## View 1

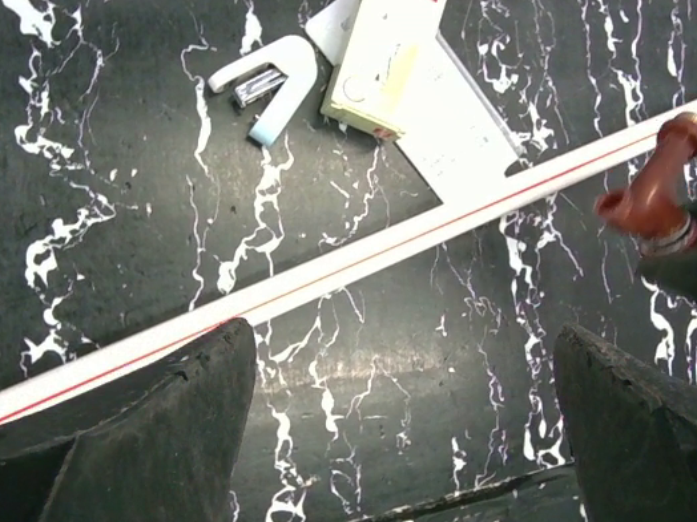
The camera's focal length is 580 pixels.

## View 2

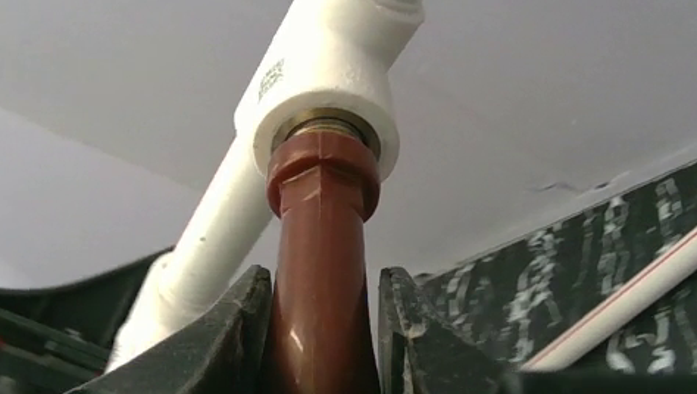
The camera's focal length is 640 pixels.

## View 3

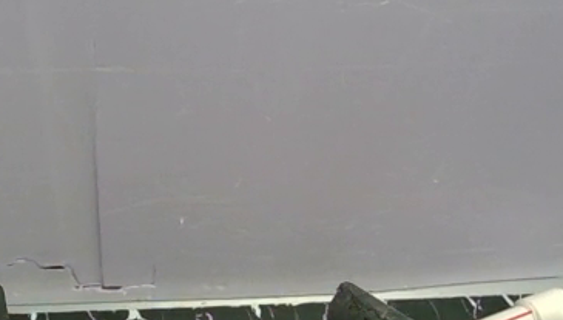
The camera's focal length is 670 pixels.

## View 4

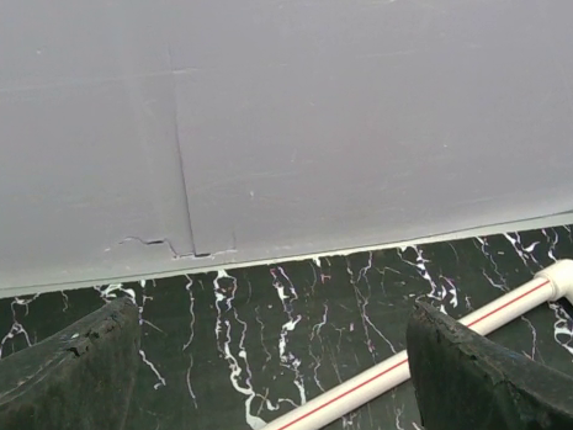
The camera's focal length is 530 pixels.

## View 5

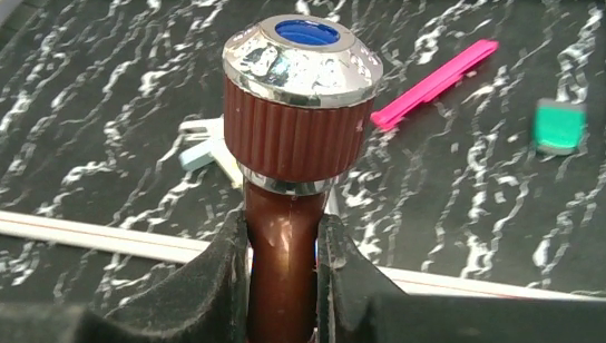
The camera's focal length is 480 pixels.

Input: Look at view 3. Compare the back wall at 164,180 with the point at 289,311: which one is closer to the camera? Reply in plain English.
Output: Comparing how far the back wall at 164,180 and the point at 289,311 are from the camera, the nearer is the back wall at 164,180.
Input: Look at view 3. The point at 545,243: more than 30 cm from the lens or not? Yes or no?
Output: yes
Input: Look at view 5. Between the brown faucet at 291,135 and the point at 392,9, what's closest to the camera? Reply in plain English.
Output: Comparing the brown faucet at 291,135 and the point at 392,9, the smaller distance from the camera belongs to the brown faucet at 291,135.
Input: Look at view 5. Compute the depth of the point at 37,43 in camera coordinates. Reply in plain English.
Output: The point at 37,43 lies at roughly 69.7 cm from the camera.
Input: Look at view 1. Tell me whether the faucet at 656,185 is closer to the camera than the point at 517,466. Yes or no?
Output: yes
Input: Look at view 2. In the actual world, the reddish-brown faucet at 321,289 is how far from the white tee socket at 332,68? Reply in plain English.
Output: distance from the reddish-brown faucet at 321,289 to the white tee socket at 332,68 is roughly 6.1 cm
